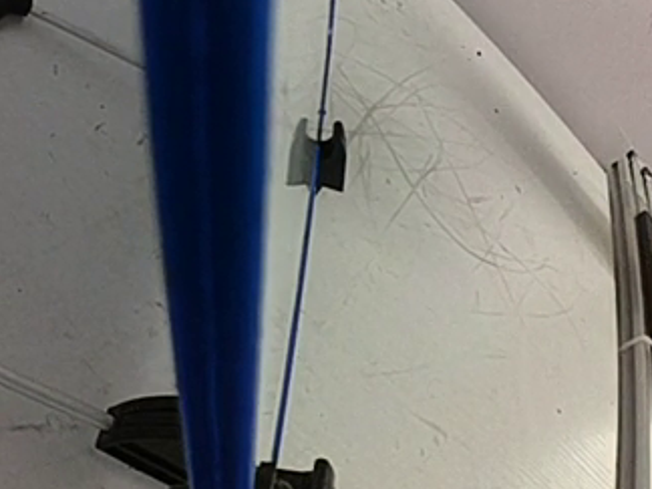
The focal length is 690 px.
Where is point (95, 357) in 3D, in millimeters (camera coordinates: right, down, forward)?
(-72, 37, 207)

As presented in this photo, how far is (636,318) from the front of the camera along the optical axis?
51.4cm

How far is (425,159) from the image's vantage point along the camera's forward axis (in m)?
0.430

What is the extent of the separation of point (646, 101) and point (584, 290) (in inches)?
11.60

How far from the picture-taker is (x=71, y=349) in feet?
0.665

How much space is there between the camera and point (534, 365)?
1.280 feet

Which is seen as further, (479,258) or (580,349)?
(580,349)

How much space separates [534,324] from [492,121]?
199 mm

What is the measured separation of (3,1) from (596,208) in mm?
550

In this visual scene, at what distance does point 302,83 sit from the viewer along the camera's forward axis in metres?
0.377

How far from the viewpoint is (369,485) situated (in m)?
0.259

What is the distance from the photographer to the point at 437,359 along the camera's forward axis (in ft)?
1.080

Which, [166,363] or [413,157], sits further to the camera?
[413,157]

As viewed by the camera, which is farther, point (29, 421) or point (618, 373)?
point (618, 373)

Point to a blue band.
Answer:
[202,93]

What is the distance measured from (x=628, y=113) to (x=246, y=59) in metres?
0.742

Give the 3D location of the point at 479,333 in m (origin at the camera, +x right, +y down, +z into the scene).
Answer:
(0.084, 0.049, 0.368)

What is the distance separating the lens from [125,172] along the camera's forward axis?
0.255m
